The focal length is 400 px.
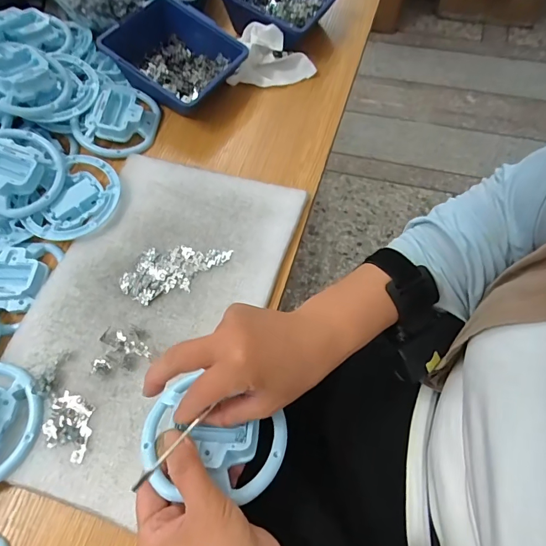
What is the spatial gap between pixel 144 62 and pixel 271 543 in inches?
20.66

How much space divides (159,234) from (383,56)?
138.0 centimetres

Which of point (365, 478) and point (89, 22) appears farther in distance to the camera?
point (89, 22)

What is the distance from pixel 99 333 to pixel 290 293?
2.745ft

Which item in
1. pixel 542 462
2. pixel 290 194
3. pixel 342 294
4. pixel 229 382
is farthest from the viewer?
pixel 290 194

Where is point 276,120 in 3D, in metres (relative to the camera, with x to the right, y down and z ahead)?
(0.004, -0.182, 0.477)

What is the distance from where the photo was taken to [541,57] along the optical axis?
1.478 meters

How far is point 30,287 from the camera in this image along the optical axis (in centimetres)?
38.2

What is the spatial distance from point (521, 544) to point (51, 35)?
65.5 centimetres

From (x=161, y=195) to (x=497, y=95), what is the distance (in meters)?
1.411

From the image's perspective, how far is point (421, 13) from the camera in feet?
4.966

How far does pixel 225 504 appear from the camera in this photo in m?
0.246

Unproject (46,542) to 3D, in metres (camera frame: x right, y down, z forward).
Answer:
(-0.173, 0.205, 0.303)

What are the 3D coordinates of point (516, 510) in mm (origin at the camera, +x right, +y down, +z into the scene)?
(119, 116, 198)

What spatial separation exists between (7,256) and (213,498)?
31.3cm

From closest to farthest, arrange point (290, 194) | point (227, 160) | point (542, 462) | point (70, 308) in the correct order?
point (542, 462) → point (70, 308) → point (290, 194) → point (227, 160)

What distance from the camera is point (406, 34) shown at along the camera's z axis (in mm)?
1516

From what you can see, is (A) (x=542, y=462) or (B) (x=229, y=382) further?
(B) (x=229, y=382)

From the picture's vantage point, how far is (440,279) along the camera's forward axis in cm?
30.6

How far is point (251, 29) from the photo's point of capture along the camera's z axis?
0.495 metres

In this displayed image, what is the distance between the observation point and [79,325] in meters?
0.371

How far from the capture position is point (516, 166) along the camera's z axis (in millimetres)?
301

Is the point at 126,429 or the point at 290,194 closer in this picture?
the point at 126,429
